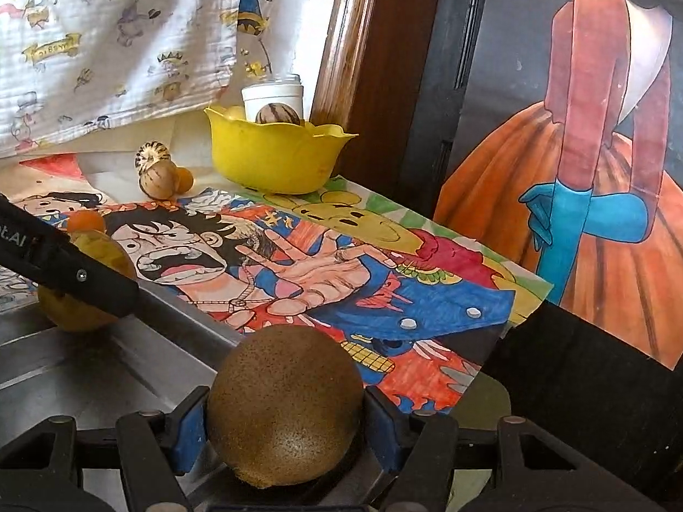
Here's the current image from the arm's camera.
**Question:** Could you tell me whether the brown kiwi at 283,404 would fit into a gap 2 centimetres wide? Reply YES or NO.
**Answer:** NO

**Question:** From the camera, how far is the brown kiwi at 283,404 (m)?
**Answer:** Roughly 0.115 metres

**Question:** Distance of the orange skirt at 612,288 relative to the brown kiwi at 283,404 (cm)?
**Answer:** Roughly 73.4 centimetres

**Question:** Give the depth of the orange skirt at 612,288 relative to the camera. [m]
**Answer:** Roughly 0.561 metres

